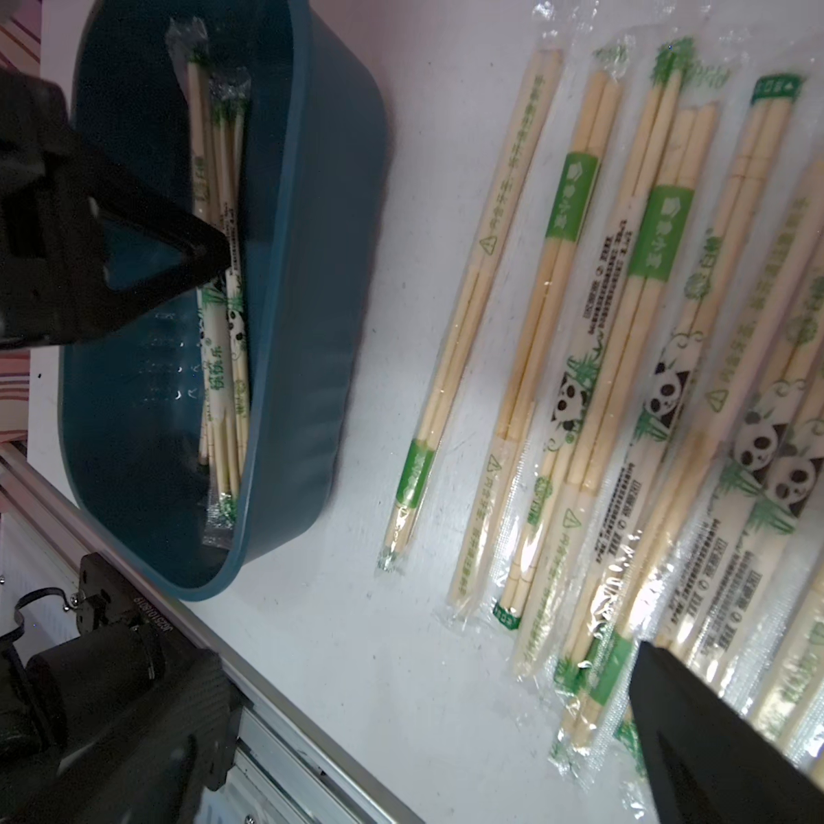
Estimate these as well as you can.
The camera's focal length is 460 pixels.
Question: Which way and how far, horizontally and vertically, to line the fingers up with the teal storage box at 316,132?
Answer: Left by 45 mm / up by 97 mm.

Question: if the hand moves 300 mm straight ahead, does it still fall short of the teal storage box at 316,132
Answer: No.

